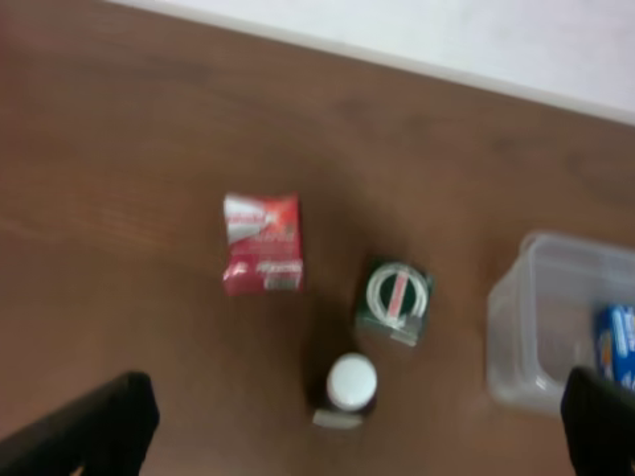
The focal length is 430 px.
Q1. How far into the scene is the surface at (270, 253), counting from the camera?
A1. 0.389 m

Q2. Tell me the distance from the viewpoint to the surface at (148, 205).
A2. 0.444 m

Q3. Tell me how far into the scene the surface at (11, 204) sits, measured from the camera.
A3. 0.433 m

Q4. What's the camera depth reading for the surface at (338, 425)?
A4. 0.349 m

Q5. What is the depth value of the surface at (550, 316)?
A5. 0.417 m

